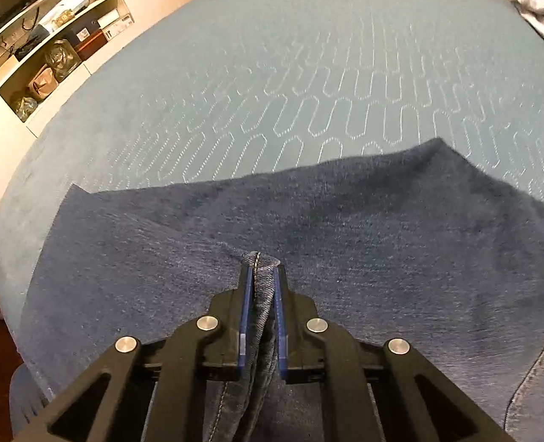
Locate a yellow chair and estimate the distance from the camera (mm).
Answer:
not in this picture
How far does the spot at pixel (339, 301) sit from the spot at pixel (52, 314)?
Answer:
around 300 millimetres
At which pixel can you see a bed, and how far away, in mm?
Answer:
(306, 76), 320 millimetres
